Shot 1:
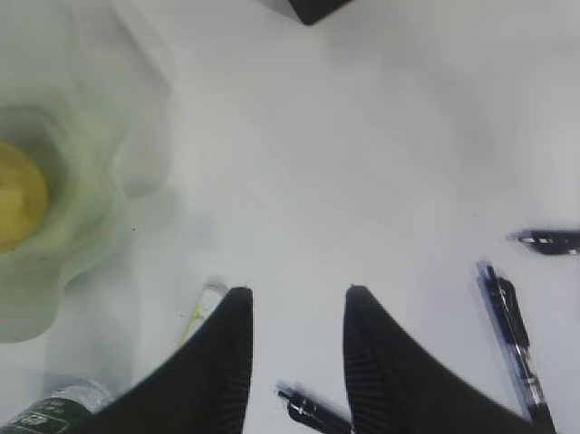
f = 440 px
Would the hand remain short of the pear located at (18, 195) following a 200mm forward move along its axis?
no
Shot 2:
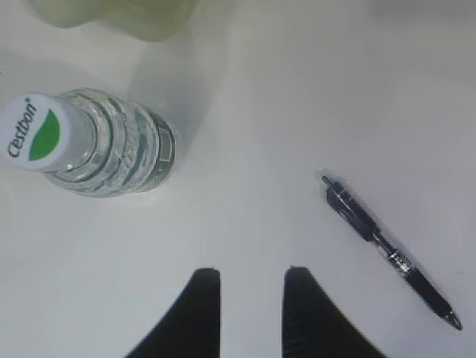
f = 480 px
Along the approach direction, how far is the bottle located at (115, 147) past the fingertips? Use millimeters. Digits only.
120
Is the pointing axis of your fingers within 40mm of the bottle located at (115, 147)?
no
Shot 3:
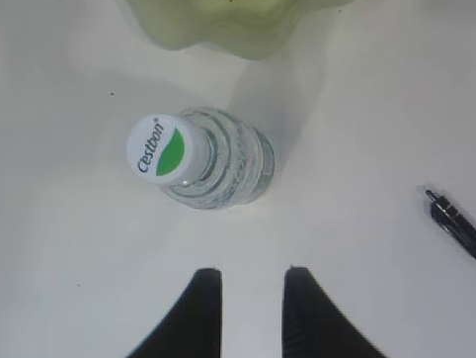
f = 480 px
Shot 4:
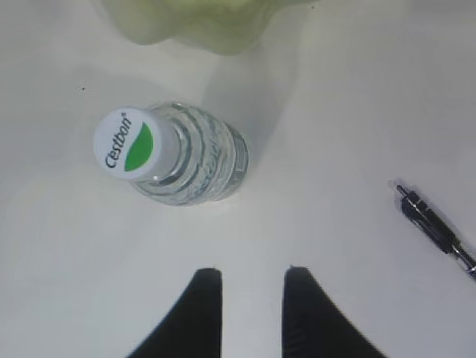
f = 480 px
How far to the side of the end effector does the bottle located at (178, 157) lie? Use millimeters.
left 32
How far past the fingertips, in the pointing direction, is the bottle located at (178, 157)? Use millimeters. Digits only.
108
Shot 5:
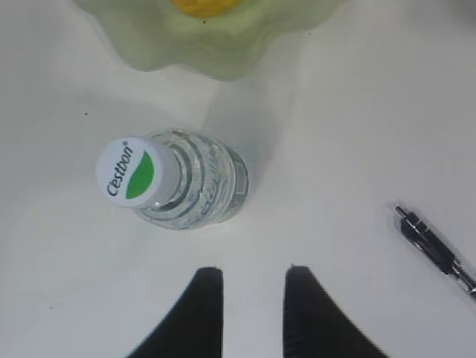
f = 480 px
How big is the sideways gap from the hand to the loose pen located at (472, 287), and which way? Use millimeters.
right 156
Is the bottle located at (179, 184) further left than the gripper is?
yes
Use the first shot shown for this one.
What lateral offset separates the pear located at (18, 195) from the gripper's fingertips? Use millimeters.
left 165
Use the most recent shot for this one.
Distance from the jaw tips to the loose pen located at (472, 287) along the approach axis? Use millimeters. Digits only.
191
